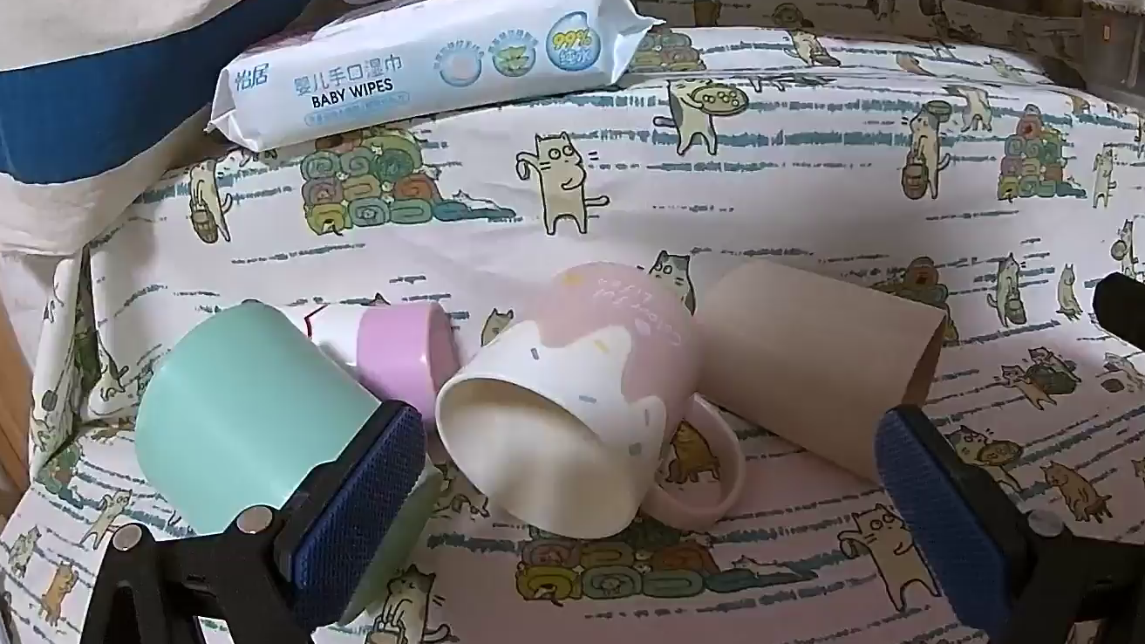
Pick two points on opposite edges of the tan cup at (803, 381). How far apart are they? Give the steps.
Actual size: about 7.4 cm
Endpoints: (786, 438), (834, 279)
Apparent size = sqrt((834 - 786)^2 + (438 - 279)^2) = 166 px
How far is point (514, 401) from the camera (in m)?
0.180
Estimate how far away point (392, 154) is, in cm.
23.1
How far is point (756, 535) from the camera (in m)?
0.185
